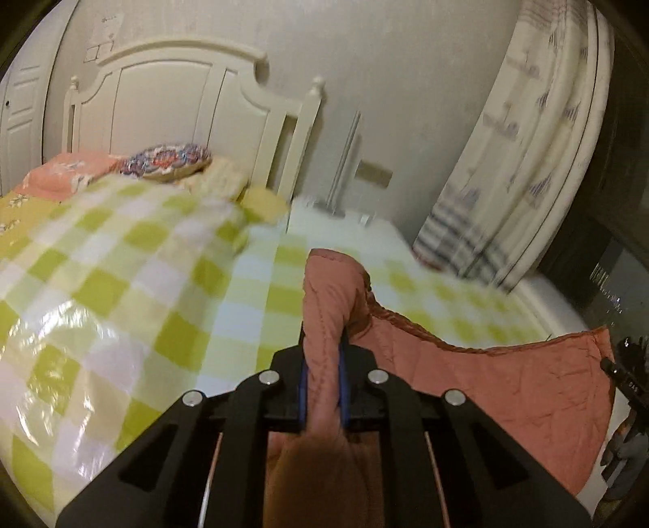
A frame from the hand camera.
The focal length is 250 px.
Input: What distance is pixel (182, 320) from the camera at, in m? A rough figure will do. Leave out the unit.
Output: 0.24
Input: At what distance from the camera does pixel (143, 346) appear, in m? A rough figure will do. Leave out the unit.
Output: 0.19
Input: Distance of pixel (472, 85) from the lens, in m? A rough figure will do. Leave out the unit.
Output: 0.85
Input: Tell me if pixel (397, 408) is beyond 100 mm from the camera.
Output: Nope.
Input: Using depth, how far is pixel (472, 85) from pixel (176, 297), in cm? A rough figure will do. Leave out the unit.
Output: 147
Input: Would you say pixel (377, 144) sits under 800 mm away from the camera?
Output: Nope.
